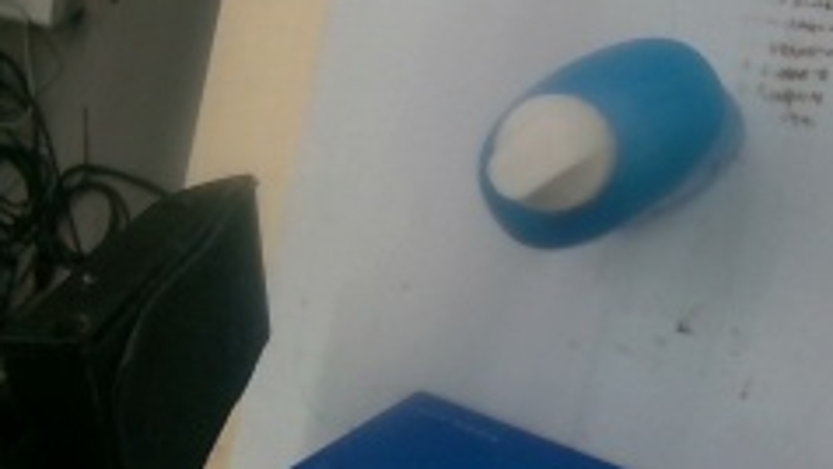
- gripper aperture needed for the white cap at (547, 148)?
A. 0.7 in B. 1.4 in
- B
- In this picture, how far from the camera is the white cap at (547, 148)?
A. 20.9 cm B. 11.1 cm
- A
